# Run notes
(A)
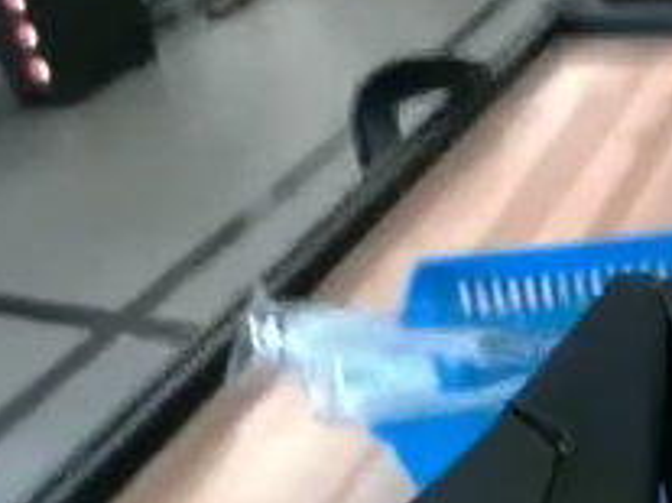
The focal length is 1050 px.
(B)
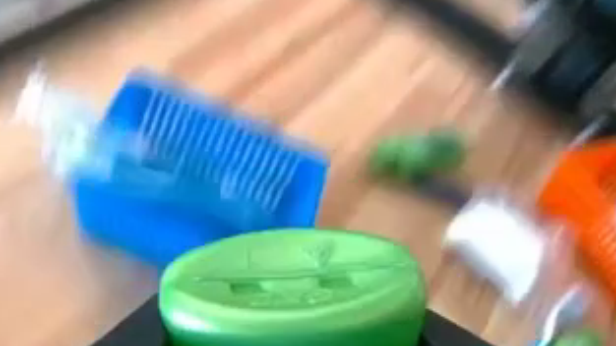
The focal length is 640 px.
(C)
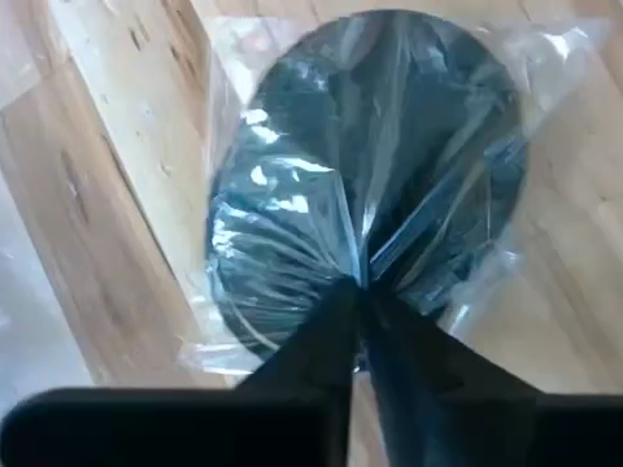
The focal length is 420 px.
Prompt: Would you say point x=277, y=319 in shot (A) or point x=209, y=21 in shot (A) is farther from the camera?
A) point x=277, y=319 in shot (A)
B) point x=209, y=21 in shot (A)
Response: B) point x=209, y=21 in shot (A)

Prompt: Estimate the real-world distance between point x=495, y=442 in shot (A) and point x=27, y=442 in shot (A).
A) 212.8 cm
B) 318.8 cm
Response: A) 212.8 cm

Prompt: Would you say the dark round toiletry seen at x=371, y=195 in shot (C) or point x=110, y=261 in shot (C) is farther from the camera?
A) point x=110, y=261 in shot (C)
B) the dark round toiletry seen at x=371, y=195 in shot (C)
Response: A) point x=110, y=261 in shot (C)

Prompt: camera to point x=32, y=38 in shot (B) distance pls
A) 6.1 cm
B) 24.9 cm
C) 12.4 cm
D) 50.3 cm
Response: D) 50.3 cm

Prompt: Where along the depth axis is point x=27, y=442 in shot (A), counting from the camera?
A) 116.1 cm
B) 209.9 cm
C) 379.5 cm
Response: B) 209.9 cm

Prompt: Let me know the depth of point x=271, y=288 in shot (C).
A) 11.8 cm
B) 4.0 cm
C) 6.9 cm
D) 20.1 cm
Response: A) 11.8 cm

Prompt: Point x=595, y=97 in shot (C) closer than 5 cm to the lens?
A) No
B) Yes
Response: A) No

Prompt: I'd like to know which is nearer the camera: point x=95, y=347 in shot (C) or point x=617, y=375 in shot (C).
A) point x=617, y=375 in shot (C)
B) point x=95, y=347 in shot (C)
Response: A) point x=617, y=375 in shot (C)

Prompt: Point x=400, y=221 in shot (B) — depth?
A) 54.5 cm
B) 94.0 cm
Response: A) 54.5 cm

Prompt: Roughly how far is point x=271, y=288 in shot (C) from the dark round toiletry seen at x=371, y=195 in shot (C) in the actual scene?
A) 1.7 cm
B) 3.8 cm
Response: B) 3.8 cm

